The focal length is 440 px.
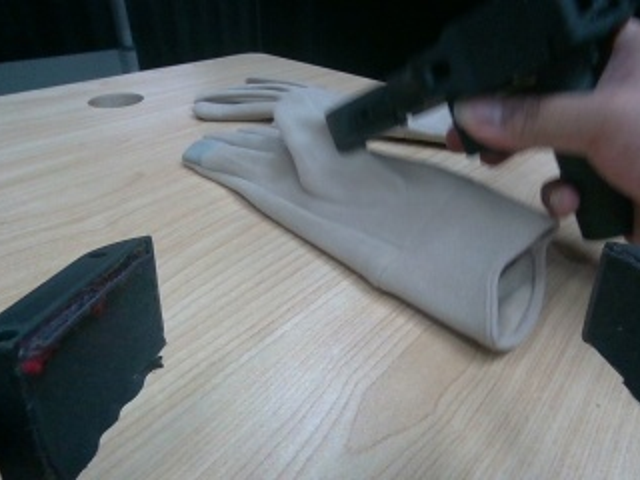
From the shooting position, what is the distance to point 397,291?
19.5cm

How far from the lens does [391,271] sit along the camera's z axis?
197 mm

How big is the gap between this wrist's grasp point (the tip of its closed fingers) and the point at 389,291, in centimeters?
8.9

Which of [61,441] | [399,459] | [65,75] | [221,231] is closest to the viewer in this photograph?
[61,441]

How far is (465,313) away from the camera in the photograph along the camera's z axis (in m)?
0.175

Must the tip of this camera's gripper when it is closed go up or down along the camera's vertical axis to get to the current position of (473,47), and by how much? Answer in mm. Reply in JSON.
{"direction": "up", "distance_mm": 82}

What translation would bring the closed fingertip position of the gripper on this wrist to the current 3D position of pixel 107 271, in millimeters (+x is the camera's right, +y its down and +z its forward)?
(-50, -2, -36)

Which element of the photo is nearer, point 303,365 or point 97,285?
point 97,285

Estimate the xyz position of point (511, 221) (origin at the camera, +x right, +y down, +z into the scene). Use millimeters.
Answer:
(85, -8, 190)

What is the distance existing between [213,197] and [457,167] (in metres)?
0.174

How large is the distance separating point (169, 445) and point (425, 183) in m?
0.157

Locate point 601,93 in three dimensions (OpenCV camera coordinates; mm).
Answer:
(108, -56, 162)

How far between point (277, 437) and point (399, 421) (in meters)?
0.041

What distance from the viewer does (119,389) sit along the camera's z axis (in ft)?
0.252

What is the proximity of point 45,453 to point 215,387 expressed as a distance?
0.322ft

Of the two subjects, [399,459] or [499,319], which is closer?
[399,459]

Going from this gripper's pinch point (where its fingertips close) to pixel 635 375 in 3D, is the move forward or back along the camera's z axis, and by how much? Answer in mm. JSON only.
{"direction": "back", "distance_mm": 38}

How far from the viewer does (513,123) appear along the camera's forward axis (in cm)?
17.4

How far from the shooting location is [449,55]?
0.556ft

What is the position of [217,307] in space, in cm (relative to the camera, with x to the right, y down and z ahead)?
(-4.5, 2.9, 19.0)

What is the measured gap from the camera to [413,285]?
7.48 inches

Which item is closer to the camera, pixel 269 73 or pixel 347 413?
pixel 347 413

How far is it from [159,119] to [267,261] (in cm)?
23.5

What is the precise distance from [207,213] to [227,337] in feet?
0.331

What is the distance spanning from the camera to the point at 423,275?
0.190 m

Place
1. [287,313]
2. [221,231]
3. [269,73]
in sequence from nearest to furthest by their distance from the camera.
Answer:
[287,313] < [221,231] < [269,73]

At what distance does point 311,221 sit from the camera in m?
0.232
